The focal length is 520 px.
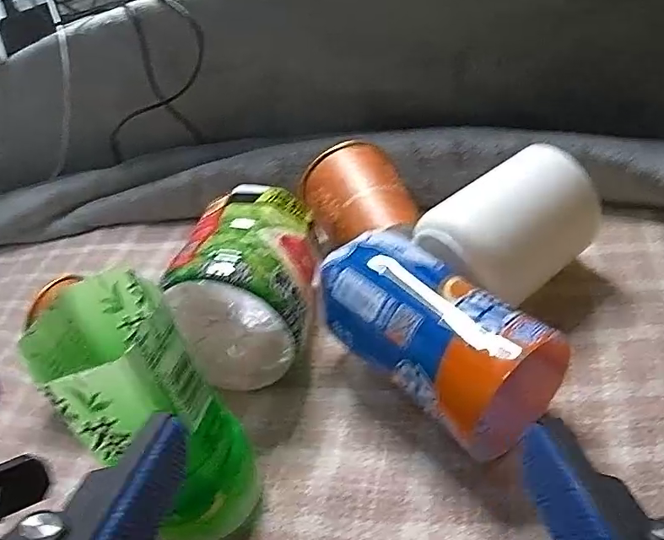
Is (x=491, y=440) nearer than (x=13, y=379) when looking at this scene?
Yes

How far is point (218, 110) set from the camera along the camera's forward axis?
42.3 centimetres

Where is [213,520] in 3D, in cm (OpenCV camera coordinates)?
(-5.0, 10.3, 19.5)

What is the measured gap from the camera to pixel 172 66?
1.319 ft

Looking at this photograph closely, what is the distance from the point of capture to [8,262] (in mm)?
479

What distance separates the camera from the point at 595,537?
0.068m

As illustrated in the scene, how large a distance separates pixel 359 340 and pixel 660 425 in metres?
0.151

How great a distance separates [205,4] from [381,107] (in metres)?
0.164

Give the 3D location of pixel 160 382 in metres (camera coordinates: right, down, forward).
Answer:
(-0.056, 0.036, 0.160)

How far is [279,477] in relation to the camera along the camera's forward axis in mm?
233

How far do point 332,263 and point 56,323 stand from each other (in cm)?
13.3

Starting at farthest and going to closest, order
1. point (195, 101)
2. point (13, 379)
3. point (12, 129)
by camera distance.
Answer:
point (12, 129) > point (195, 101) > point (13, 379)

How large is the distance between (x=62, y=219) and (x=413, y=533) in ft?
1.467

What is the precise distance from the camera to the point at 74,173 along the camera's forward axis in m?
0.504

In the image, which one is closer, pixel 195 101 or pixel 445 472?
pixel 445 472

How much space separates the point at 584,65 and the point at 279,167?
0.246 m

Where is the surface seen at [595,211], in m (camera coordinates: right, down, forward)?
(0.148, -0.034, 0.265)

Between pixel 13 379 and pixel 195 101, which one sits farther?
pixel 195 101

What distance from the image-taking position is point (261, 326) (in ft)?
0.805

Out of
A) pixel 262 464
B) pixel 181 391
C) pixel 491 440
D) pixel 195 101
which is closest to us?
pixel 181 391

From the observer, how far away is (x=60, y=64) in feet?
1.385

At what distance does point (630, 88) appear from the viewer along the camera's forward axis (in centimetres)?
32.6

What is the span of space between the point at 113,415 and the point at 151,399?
0.016 m
